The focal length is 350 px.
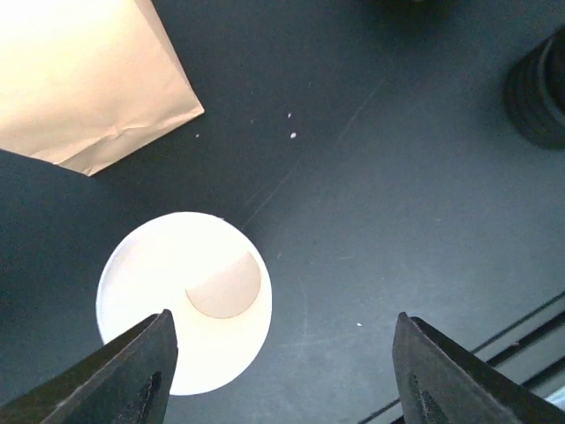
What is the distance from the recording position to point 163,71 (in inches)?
8.16

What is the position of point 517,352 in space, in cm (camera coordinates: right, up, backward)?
(18.6, -11.0, -27.3)

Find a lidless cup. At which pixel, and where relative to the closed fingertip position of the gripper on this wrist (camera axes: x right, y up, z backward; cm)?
(184, 301), offset (-7.7, -3.3, -16.8)

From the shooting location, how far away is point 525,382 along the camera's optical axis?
272 mm

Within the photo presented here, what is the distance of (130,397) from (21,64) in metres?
0.155

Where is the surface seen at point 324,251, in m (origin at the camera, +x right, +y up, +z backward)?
(0.033, -0.029, -0.281)

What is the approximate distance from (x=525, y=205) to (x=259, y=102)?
0.236 metres

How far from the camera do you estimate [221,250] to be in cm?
27.5

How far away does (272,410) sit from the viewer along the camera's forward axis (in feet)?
0.889

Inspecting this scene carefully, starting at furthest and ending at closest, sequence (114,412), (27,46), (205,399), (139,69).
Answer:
(205,399), (139,69), (27,46), (114,412)

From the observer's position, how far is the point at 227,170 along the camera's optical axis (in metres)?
0.286

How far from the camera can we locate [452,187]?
0.932 ft

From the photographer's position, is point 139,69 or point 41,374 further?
point 41,374

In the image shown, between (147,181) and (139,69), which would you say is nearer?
(139,69)

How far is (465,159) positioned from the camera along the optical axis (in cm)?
28.6

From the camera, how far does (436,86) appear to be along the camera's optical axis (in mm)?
291

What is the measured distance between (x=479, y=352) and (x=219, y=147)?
0.267 m

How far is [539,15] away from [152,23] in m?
0.319
